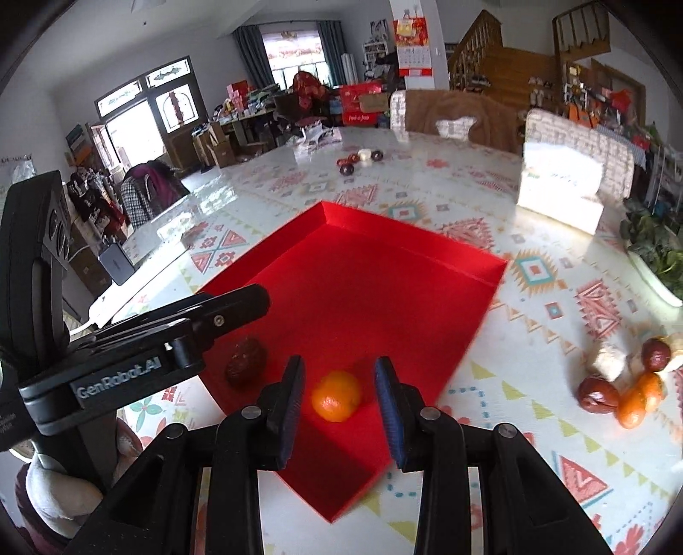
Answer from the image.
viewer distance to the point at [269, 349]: 21.9 cm
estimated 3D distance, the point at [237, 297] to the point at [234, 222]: 33.8 cm
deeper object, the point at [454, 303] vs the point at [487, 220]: The point at [487, 220]
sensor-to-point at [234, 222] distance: 41.2 cm
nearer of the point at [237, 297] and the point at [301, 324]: The point at [237, 297]
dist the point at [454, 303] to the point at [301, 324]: 13.8 cm
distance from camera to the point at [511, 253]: 24.8 cm
